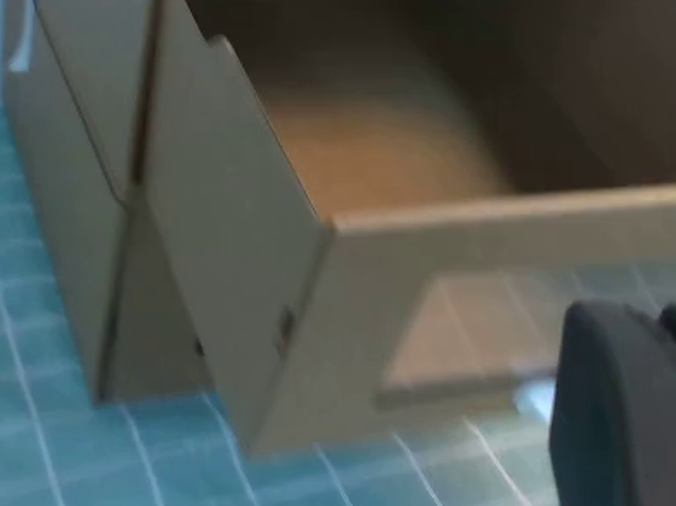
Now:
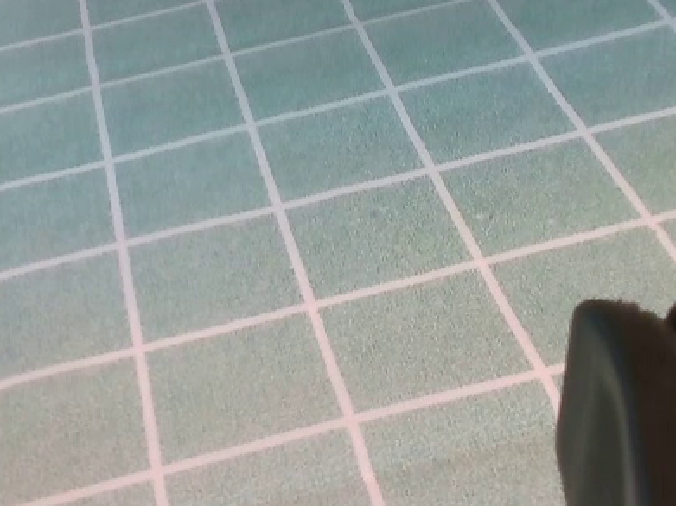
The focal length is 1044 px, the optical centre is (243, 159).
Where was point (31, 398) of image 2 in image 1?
out of view
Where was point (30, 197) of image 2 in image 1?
out of view
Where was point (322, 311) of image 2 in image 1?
out of view
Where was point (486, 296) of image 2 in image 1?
out of view
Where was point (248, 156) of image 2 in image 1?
out of view
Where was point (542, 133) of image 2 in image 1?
out of view
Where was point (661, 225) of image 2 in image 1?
out of view
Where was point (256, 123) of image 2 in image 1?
out of view
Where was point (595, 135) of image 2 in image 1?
out of view
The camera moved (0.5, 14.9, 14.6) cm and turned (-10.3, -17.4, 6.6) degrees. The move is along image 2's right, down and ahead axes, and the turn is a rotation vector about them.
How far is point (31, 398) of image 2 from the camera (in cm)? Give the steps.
In image 1: out of view, so can't triangulate
Depth by eye: about 27.3 cm
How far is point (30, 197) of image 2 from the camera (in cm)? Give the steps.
In image 1: out of view, so can't triangulate
Depth by eye: about 33.2 cm
